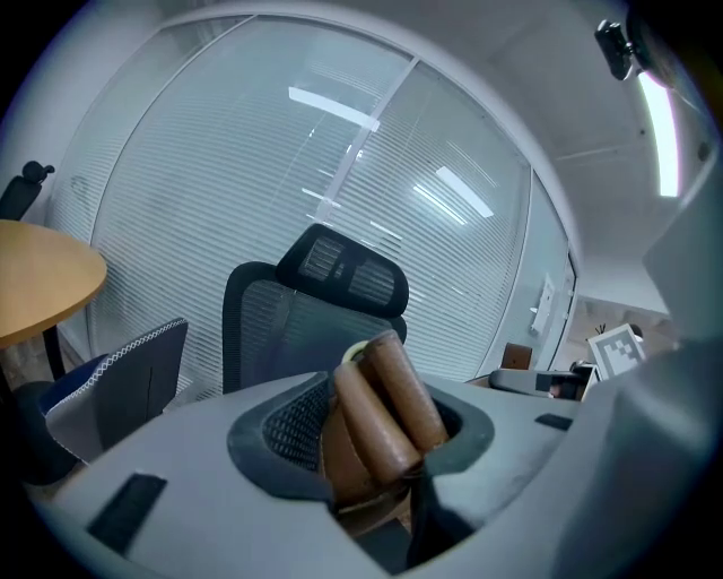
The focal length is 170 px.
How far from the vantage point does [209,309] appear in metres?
0.463

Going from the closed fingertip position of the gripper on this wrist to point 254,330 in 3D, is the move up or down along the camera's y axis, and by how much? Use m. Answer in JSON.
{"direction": "down", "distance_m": 0.043}

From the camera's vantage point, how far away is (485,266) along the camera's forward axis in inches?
29.81

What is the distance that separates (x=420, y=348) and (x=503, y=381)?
1.901 ft

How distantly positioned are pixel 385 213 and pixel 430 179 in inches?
10.89

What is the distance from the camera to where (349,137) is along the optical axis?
1.654ft

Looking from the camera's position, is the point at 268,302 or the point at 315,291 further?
the point at 315,291

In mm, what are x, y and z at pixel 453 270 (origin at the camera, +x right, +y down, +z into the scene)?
(405, -77, 699)

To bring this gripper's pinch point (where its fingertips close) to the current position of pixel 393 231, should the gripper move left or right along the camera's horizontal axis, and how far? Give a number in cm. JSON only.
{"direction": "right", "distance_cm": 10.8}

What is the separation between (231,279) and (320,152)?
506mm

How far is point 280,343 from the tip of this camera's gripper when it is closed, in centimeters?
34.0

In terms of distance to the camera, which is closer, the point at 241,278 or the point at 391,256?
the point at 241,278

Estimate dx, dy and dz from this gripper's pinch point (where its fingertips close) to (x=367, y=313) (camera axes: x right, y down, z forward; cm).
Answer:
(0.9, 2.3, 39.2)

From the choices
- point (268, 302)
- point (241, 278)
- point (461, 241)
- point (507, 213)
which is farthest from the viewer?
point (507, 213)

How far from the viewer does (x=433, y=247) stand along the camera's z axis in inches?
25.73

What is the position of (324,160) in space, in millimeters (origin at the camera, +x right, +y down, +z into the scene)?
(-128, -441, 497)

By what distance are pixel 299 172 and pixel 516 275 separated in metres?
1.262

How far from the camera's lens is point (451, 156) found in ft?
2.059

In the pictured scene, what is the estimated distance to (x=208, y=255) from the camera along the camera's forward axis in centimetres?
44.0

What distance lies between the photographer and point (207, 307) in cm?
46.0

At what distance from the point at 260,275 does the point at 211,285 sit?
283 mm

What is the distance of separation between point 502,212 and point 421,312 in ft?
2.532

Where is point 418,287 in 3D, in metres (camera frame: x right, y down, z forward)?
(0.225, -0.002, 0.658)

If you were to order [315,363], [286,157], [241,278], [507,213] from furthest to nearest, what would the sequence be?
[507,213]
[286,157]
[315,363]
[241,278]

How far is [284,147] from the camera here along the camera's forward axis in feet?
1.487

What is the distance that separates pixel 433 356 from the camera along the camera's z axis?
0.732m

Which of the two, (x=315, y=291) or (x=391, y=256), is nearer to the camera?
(x=315, y=291)
